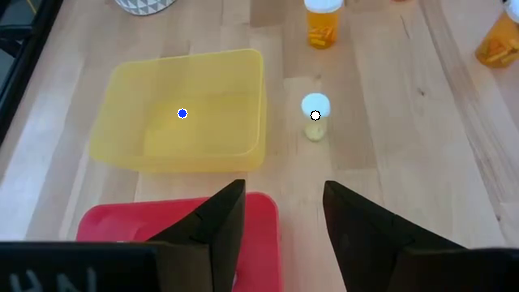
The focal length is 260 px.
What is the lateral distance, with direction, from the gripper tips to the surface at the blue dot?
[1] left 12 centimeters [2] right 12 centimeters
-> [1] left 12 centimeters
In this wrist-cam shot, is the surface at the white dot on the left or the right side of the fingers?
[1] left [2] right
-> [2] right
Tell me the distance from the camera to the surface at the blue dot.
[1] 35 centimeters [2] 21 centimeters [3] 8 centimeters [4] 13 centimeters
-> [1] 35 centimeters
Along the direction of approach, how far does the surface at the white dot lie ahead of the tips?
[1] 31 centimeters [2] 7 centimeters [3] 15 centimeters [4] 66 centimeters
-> [3] 15 centimeters
